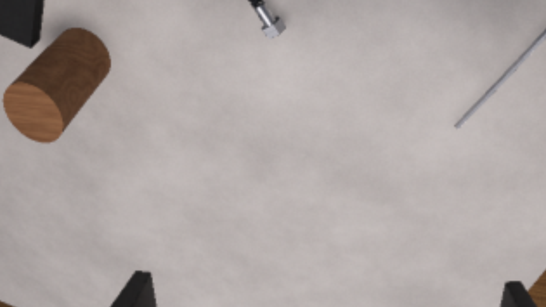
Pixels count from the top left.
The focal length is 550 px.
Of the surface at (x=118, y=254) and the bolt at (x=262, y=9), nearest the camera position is the bolt at (x=262, y=9).
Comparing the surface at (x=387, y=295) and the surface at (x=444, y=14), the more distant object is the surface at (x=387, y=295).
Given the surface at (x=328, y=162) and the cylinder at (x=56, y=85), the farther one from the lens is the surface at (x=328, y=162).
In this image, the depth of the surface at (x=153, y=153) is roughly 315 mm.
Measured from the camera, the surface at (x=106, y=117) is 305 mm away.
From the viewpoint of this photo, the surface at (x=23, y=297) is 476 mm away.
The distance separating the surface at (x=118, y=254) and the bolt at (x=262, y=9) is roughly 233 mm.
